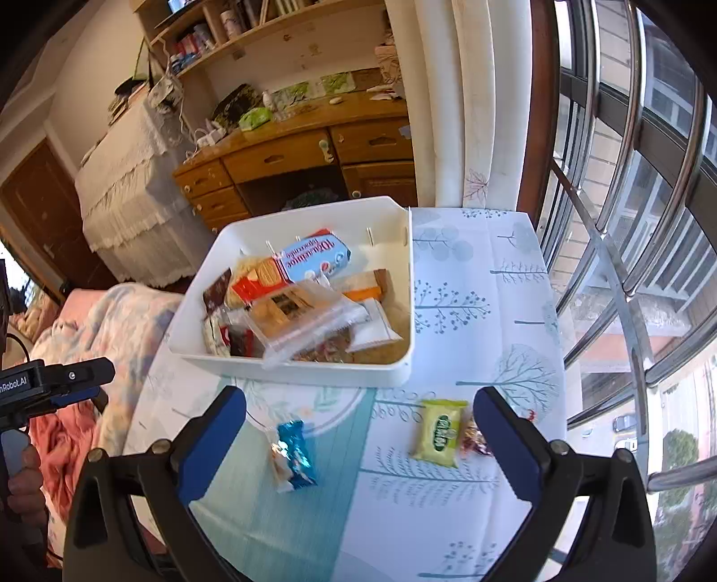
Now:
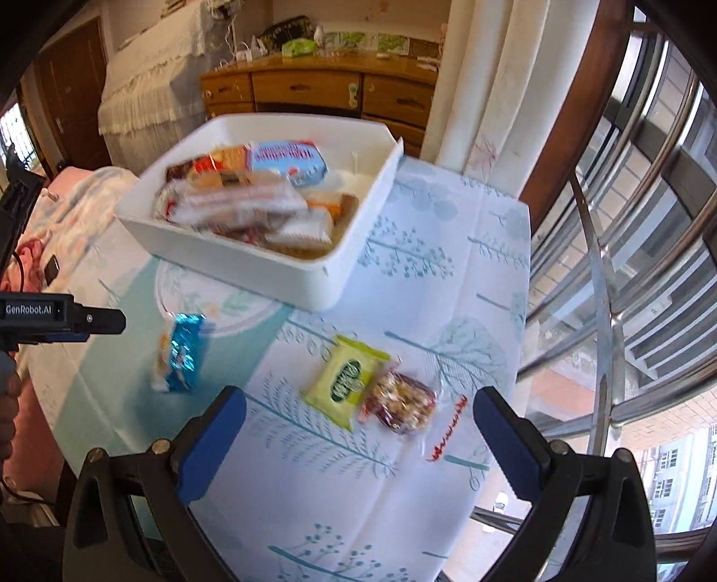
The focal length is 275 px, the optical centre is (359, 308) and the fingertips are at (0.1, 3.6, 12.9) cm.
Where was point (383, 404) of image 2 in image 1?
[476, 440]
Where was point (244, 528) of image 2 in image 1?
[394, 568]
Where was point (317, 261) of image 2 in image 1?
[399, 361]
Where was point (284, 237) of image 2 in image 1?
[360, 346]
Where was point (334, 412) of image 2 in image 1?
[441, 458]
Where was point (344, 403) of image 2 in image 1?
[446, 449]
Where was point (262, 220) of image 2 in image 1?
[333, 335]
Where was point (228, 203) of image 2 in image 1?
[305, 336]
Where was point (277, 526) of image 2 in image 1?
[419, 557]
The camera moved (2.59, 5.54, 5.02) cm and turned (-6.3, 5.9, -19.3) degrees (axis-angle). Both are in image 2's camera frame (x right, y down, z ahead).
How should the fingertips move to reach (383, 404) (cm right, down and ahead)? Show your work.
Same point in image 1: (476, 440)
Lens distortion: too large to triangulate
Estimated depth ≈ 19.4 cm
Right of the camera ≈ 1.8 cm
Down from the camera ≈ 7.1 cm
Offset = (right, down, depth) - fingertips = (1.8, 7.1, 19.4) - (0.1, 3.6, 12.9) = (1.7, 3.5, 6.5) cm
Between the fingers? no
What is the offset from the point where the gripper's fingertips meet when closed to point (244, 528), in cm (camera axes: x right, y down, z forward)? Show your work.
Same point in image 1: (394, 568)
Lens distortion: too large to triangulate
Estimated depth ≈ 15.9 cm
Right of the camera ≈ -9.6 cm
Down from the camera ≈ 18.6 cm
Offset = (right, down, depth) - fingertips = (-9.6, 18.6, 15.9) - (0.1, 3.6, 12.9) = (-9.7, 15.0, 3.0) cm
Between the fingers? no
